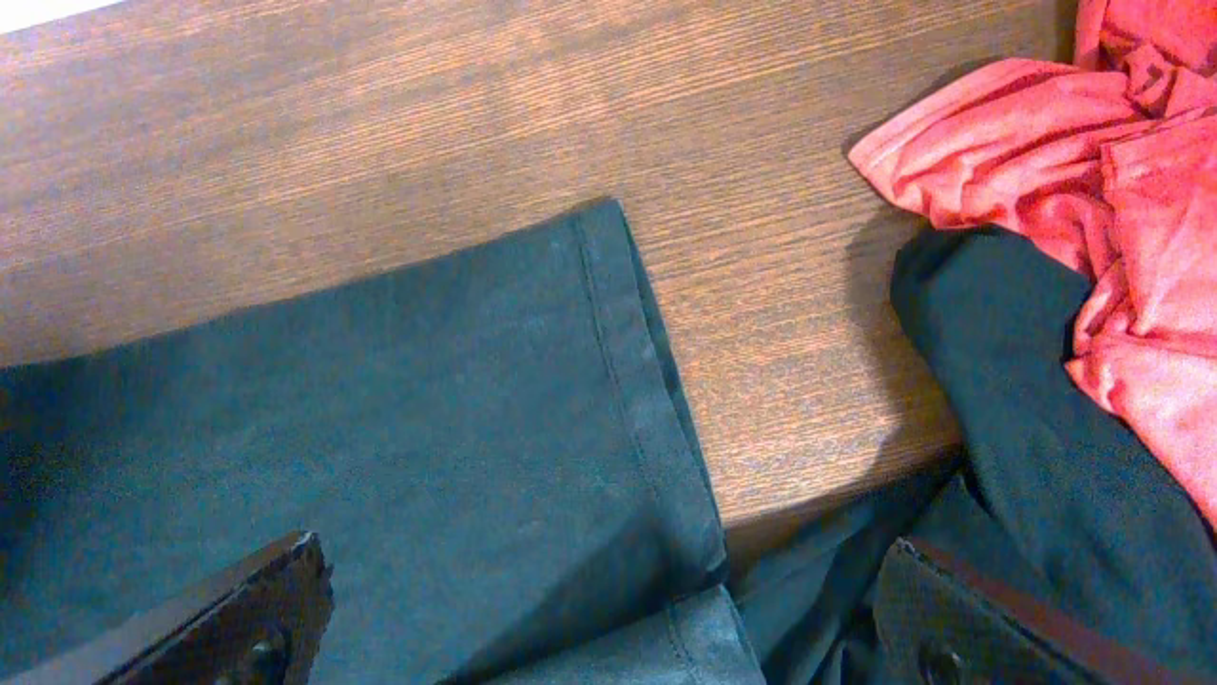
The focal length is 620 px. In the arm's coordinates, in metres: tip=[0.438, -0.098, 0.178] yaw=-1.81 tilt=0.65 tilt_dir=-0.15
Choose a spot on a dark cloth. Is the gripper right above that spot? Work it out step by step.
Dark cloth: at (428, 411)
Going straight down, the gripper lands at: (633, 511)
Gap right in the picture ≈ -0.096 m
Gap up in the picture ≈ 0.043 m
Picture right, in the arm's axes = (cos(yaw), sin(yaw)) = (cos(-1.81), sin(-1.81)) = (-0.237, -0.972)
Picture up, in the arm's axes = (-sin(yaw), cos(yaw)) = (0.972, -0.237)
Move = gap right × picture right + gap up × picture up = -0.096 × (-0.237, -0.972) + 0.043 × (0.972, -0.237) = (0.065, 0.083) m
Goal = tip + move = (0.438, -0.098) + (0.065, 0.083) = (0.503, -0.015) m
Length of the move = √(0.065² + 0.083²) = 0.105 m
Lined up (within 0.02 m)? 0.105 ≥ 0.02, so no
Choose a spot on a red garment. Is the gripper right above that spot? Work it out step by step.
Red garment: at (1054, 151)
Going straight down, the gripper lands at: (633, 511)
Gap right in the picture ≈ 0.187 m
Gap up in the picture ≈ 0.156 m
Picture right, in the arm's axes = (cos(yaw), sin(yaw)) = (cos(-1.81), sin(-1.81)) = (-0.237, -0.972)
Picture up, in the arm's axes = (-sin(yaw), cos(yaw)) = (0.972, -0.237)
Move = gap right × picture right + gap up × picture up = 0.187 × (-0.237, -0.972) + 0.156 × (0.972, -0.237) = (0.107, -0.219) m
Goal = tip + move = (0.438, -0.098) + (0.107, -0.219) = (0.545, -0.317) m
Length of the move = √(0.107² + (-0.219)²) = 0.244 m
Lined up (within 0.02 m)? 0.244 ≥ 0.02, so no
